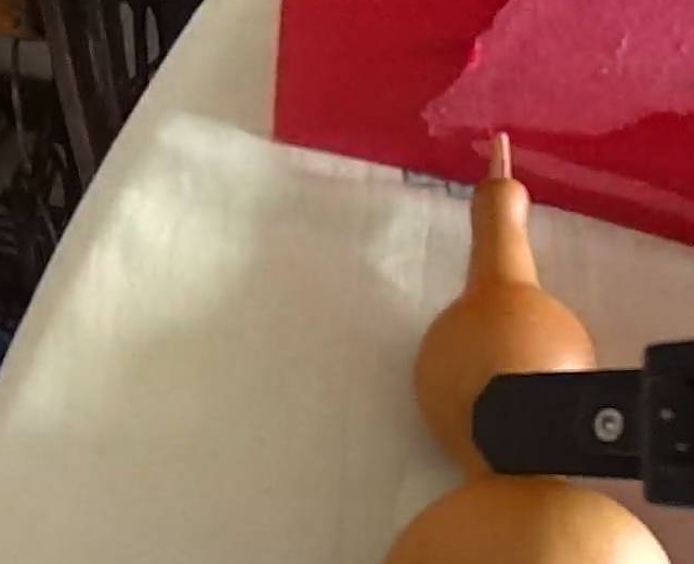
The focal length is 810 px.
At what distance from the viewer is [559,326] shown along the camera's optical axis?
6.49 inches

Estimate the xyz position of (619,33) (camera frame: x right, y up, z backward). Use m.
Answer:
(0.058, 0.058, -0.169)

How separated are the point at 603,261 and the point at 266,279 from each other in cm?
9.3

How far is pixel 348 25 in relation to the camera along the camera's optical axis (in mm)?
189

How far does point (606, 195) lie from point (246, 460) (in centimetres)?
12.0

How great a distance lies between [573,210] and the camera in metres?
0.225

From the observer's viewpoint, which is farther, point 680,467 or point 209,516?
point 209,516

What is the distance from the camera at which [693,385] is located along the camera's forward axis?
92 millimetres

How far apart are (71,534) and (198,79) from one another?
139 mm

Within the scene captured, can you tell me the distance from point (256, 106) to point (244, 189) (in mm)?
32

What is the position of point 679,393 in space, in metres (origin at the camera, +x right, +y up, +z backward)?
(0.041, -0.013, -0.093)

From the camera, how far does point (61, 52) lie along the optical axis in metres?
0.481

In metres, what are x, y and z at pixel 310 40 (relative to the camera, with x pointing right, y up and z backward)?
(-0.011, 0.060, -0.195)

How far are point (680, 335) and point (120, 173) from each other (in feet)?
0.538

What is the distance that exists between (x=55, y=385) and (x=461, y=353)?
0.326 ft

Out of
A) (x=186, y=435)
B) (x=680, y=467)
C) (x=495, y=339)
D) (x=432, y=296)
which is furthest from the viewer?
(x=432, y=296)

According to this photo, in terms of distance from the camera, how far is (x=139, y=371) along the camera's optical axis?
19.2cm

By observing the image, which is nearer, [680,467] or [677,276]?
[680,467]

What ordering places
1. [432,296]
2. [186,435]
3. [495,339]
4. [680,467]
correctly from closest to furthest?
[680,467]
[495,339]
[186,435]
[432,296]

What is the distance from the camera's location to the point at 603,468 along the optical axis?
4.46 inches

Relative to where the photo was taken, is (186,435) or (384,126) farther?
(384,126)

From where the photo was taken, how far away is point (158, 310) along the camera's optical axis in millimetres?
201

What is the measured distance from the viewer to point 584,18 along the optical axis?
0.169m
